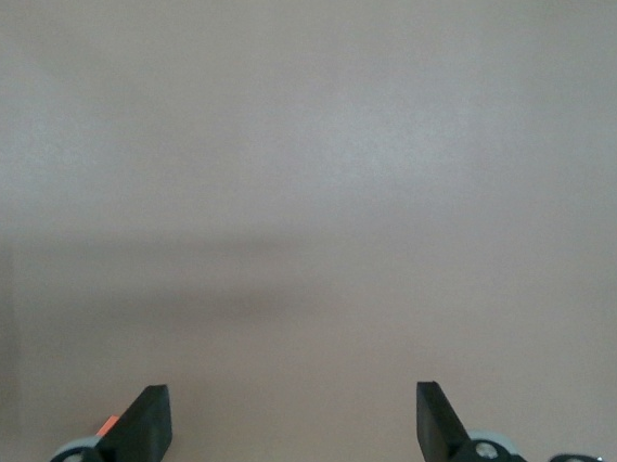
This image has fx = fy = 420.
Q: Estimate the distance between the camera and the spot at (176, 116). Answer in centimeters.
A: 61.5 centimetres.
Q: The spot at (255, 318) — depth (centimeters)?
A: 65.0 centimetres.
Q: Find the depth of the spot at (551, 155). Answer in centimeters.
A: 60.8 centimetres.
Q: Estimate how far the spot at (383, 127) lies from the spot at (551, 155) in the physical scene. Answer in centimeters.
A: 25.4 centimetres.
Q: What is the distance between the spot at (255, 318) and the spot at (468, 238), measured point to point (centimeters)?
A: 34.8 centimetres.
